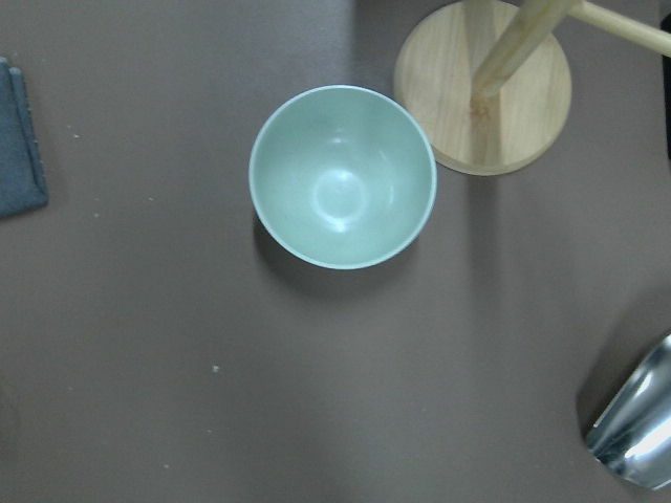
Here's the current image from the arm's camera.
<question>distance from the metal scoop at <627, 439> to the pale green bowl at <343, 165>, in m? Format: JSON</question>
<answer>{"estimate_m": 0.311}</answer>
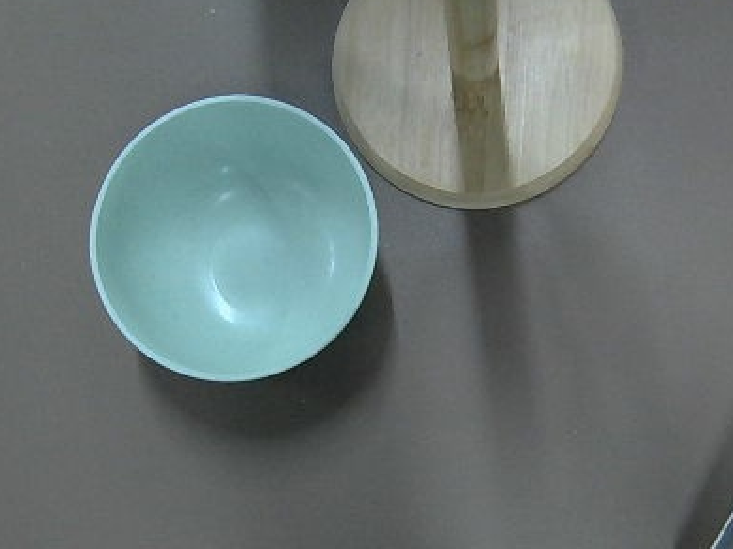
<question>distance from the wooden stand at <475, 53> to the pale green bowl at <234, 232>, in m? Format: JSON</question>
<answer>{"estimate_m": 0.150}</answer>
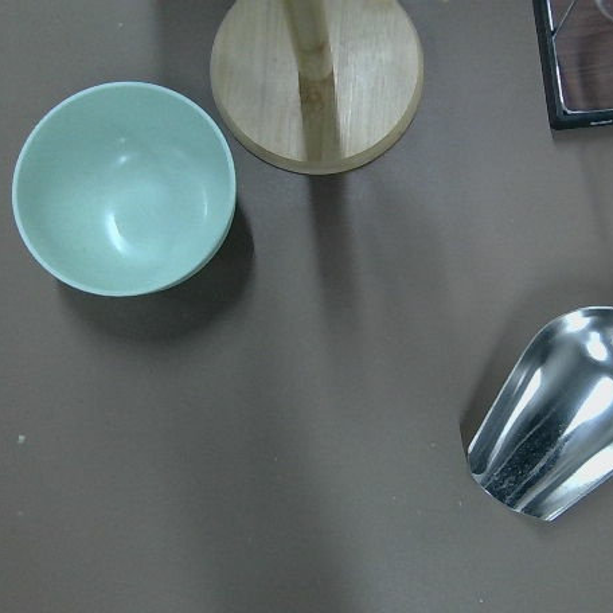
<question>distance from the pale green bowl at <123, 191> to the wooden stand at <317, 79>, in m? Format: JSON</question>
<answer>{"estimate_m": 0.153}</answer>
